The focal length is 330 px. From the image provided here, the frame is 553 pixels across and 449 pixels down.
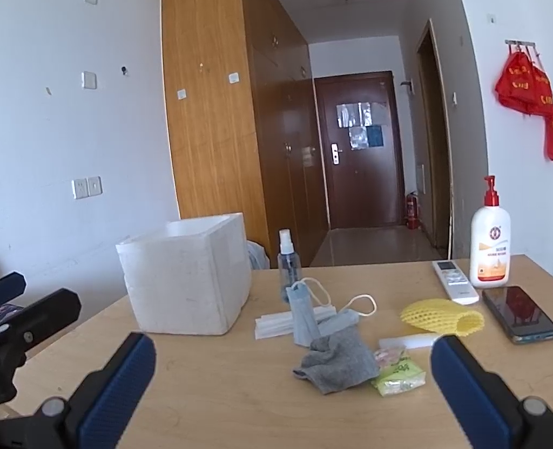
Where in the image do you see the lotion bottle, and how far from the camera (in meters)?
(490,245), 0.476 meters

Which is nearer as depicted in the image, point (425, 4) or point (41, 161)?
point (41, 161)

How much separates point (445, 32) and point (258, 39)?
1.26 metres

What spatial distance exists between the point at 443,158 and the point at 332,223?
189.1cm

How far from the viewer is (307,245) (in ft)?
9.85

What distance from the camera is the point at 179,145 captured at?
78.63 inches

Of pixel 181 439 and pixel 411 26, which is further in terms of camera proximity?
pixel 411 26

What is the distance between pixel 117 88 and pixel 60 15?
21.41 inches

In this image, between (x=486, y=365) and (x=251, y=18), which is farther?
(x=251, y=18)

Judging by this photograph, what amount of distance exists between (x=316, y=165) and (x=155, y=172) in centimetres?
224.6

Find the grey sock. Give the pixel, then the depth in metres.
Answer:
(337, 361), 0.343 metres

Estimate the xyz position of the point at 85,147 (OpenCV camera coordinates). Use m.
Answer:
(-0.889, -0.364, 1.325)

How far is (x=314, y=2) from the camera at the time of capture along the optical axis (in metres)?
2.70

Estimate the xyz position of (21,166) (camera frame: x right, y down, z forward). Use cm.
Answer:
(-98.6, -23.7, 98.8)

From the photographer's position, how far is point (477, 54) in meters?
1.33

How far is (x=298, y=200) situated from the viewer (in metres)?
2.80

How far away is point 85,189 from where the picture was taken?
4.364ft

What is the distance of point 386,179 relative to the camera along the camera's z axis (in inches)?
160.62

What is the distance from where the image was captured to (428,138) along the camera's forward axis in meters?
2.85
